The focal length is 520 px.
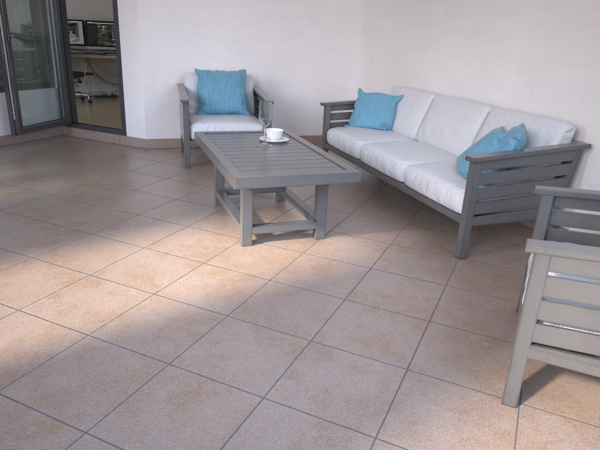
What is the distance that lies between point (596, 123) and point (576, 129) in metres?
0.14

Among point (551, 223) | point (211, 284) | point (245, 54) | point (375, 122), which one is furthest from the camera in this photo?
point (245, 54)

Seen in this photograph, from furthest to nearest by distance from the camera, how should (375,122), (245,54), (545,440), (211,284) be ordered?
(245,54), (375,122), (211,284), (545,440)

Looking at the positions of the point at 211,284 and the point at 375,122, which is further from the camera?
the point at 375,122

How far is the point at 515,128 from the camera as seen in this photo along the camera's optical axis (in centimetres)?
300

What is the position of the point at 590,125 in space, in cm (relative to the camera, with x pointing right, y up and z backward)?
(169, 58, -303)

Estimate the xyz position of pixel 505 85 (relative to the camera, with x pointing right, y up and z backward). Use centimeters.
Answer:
(144, 97, -364)

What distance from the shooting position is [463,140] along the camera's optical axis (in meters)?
3.66

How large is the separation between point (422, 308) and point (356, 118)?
8.23 ft

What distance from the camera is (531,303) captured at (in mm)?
1658

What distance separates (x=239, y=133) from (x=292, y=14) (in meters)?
2.14

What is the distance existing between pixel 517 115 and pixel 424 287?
4.68ft

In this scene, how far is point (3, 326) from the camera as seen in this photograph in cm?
212

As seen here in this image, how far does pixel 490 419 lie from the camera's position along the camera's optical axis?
5.68ft

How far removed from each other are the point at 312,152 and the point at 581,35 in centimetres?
171

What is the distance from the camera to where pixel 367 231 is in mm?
3324

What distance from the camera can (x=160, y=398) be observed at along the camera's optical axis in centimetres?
175

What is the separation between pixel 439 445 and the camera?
1613 millimetres

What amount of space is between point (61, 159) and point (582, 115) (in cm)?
414

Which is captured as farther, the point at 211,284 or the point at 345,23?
the point at 345,23

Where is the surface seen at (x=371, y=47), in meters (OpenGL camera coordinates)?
(0.74, 1.85, -5.41)

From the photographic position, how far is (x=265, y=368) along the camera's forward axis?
6.36 ft

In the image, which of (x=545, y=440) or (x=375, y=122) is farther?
(x=375, y=122)
